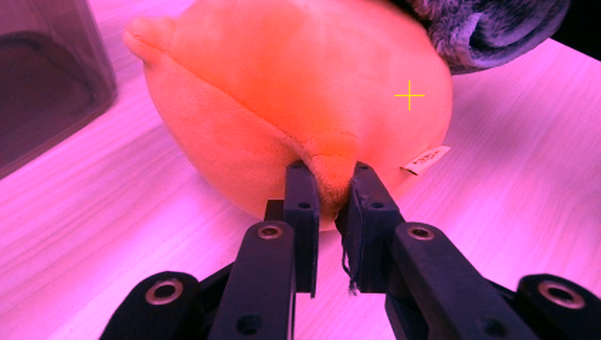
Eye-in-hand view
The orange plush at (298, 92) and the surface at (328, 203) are 1.5 inches apart.
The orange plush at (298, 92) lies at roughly 4.1 inches from the camera.
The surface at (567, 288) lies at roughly 2.2 inches from the camera.
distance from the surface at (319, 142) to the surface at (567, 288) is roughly 2.5 inches
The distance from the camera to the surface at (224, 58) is 3.7 inches.
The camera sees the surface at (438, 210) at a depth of 7.4 inches.
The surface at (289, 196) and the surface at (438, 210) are 5.5 inches apart.
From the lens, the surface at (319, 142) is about 3.5 inches away.
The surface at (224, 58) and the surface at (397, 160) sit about 2.6 inches from each other.
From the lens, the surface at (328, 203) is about 3.6 inches away.
